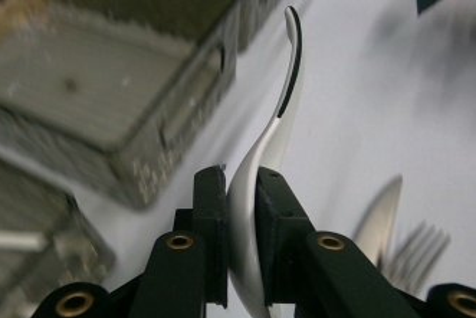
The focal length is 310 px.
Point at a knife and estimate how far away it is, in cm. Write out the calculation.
Position in the image: (373, 235)
Opposite edges: (365, 215), (393, 222)
Size in the image = sqrt((393 - 365)^2 + (222 - 215)^2) = 29 px
Physical size ≈ 1.8 cm
Depth = focal length * physical size / size in the image = 310 * 1.8 / 29 = 19.2 cm
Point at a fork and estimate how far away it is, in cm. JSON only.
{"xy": [406, 268], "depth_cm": 18.9}
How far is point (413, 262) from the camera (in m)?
0.190
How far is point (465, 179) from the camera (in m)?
0.218
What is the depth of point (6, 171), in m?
0.226
